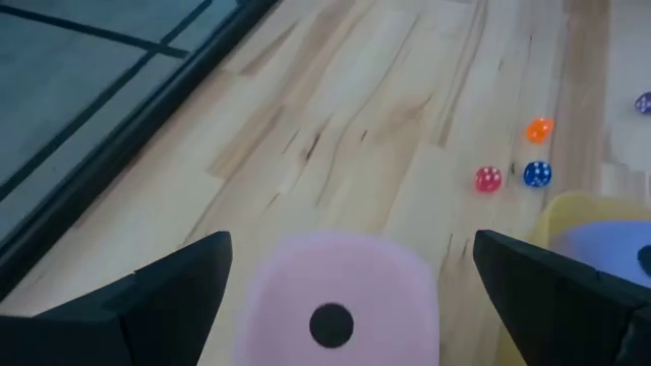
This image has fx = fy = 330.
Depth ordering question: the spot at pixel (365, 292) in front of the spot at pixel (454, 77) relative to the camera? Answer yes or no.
Yes.

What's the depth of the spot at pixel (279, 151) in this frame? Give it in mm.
Close to 278 mm.

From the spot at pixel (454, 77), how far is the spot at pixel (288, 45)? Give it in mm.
Somewhere around 176 mm.

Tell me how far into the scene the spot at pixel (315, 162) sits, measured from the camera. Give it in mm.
Around 270 mm.

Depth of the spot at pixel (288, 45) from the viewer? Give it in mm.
It's 357 mm away.

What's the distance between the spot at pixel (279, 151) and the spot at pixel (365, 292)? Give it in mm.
I get 172 mm.

